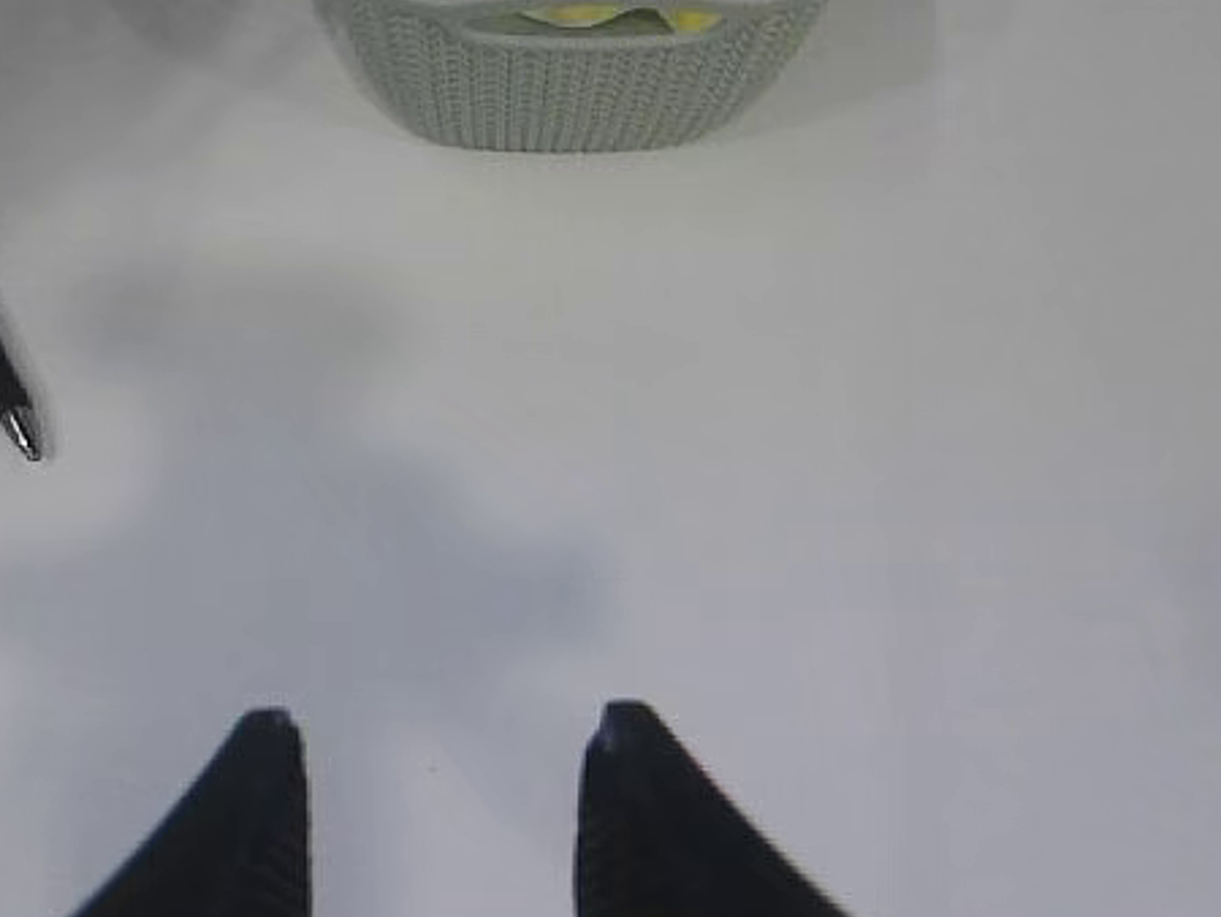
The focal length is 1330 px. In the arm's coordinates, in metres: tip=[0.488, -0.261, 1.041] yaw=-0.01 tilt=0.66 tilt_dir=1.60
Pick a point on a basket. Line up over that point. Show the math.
Basket: at (473, 71)
Spot straight below the gripper: (444, 765)
Gap right in the image ≈ 0.011 m
Gap up in the image ≈ 0.192 m
Image right, in the arm's axes = (cos(yaw), sin(yaw)) = (cos(-0.01), sin(-0.01)) = (1.000, -0.010)
Image up, in the arm's axes = (-sin(yaw), cos(yaw)) = (0.010, 1.000)
Move = gap right × image right + gap up × image up = 0.011 × (1.000, -0.010) + 0.192 × (0.010, 1.000) = (0.013, 0.192) m
New position = tip + move = (0.488, -0.261) + (0.013, 0.192) = (0.501, -0.069) m
Length of the move = √(0.013² + 0.192²) = 0.192 m
Already lined up (within 0.02 m)? 0.192 ≥ 0.02, so no
